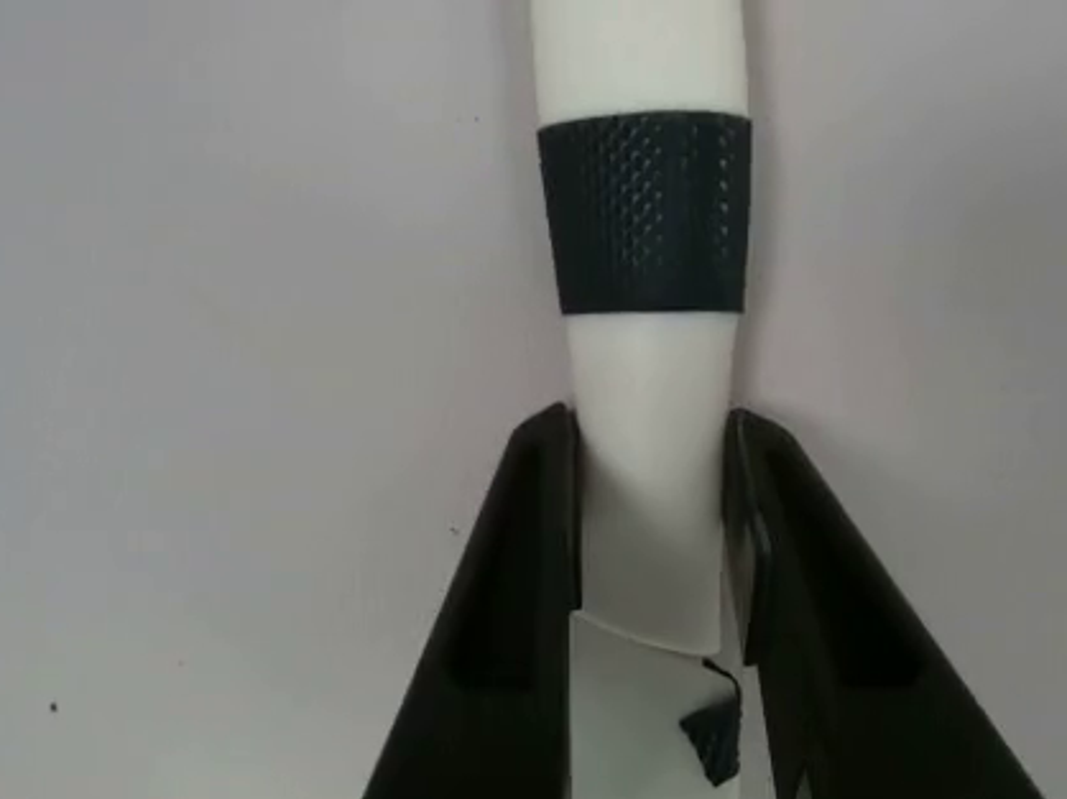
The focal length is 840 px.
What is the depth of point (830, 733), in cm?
7.7
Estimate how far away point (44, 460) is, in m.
0.13
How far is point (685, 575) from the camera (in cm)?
12.1
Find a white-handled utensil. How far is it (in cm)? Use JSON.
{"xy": [644, 256], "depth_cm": 11.1}
